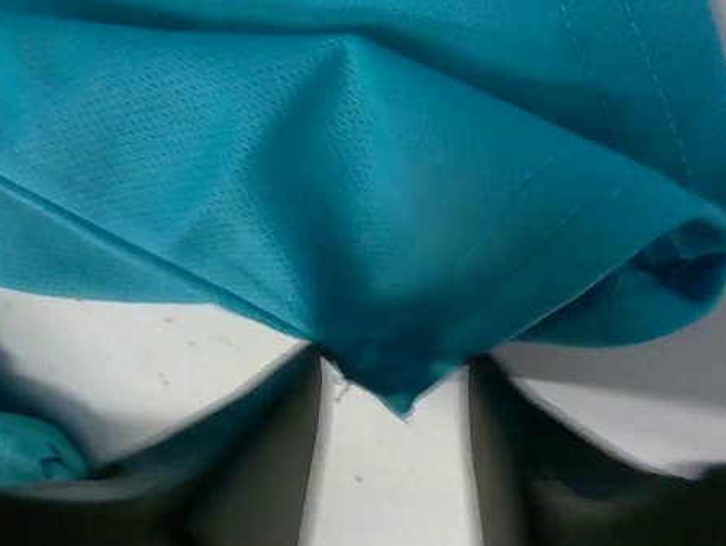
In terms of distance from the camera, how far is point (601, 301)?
0.362 feet

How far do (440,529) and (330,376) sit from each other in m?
0.067

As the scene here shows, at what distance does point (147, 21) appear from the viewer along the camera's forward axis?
0.419ft

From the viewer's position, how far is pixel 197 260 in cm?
13.3

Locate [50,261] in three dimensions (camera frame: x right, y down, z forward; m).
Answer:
(-0.070, -0.003, 0.149)

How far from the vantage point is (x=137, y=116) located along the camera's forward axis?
4.86 inches

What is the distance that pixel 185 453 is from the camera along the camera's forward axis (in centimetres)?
8.4

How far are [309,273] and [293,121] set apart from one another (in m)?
0.030

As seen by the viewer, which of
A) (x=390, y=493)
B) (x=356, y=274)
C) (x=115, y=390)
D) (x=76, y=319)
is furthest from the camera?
(x=115, y=390)

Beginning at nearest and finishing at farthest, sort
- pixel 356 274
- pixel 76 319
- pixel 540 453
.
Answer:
pixel 540 453 → pixel 356 274 → pixel 76 319

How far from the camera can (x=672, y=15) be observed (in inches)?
3.42

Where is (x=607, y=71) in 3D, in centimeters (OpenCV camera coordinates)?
(3.8, -3.1, 9.5)

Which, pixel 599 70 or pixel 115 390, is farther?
pixel 115 390

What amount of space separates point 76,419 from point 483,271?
0.222m

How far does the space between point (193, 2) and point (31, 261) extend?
7.1 cm

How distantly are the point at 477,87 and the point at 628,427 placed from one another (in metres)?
0.086

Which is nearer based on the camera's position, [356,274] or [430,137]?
[430,137]

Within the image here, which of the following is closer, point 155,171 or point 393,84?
point 393,84

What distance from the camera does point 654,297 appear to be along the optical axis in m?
0.106

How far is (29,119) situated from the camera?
0.131 meters

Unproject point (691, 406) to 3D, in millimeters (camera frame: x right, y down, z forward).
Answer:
(70, 28, 128)

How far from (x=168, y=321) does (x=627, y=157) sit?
0.145 m

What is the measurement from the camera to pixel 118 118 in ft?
0.409
